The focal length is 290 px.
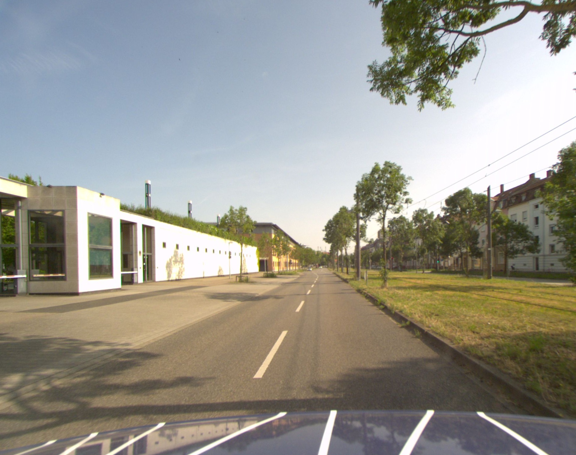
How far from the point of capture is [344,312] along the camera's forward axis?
963cm

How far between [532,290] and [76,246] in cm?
2366

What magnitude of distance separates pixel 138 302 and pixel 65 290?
15.3ft

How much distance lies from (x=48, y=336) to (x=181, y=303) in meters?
6.08

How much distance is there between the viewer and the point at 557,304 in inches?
331

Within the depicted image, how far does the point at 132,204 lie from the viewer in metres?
28.7

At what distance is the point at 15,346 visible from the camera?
279 inches

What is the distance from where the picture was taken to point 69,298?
16.1m

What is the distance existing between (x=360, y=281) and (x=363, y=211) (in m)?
10.9

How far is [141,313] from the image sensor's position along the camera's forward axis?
11192 mm

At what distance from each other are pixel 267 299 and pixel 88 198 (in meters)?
10.9

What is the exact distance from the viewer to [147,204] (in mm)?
29690

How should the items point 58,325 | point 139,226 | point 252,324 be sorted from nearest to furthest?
point 252,324, point 58,325, point 139,226

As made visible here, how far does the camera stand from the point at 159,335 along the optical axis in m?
7.74

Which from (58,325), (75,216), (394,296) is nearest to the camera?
(58,325)

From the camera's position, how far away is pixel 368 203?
14.7 meters

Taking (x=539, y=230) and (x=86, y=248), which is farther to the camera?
(x=539, y=230)

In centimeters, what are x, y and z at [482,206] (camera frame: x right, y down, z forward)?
(1952, -219, 2640)

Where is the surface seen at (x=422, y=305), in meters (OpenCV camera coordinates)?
(4.81, 2.73, 9.28)

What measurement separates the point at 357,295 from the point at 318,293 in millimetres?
2891

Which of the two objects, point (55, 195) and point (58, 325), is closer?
point (58, 325)

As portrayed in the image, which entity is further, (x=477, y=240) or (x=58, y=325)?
(x=477, y=240)

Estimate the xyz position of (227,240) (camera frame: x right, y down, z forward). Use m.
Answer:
(-8.64, 2.21, 46.03)
